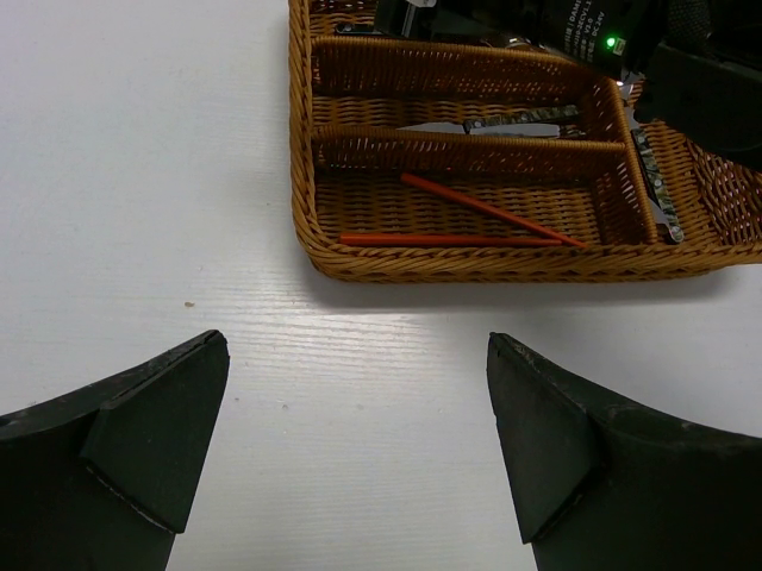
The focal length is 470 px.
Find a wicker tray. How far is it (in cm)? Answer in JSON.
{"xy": [358, 88], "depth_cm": 41.3}
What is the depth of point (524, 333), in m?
0.376
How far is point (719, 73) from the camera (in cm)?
17.8
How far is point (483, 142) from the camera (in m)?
0.355
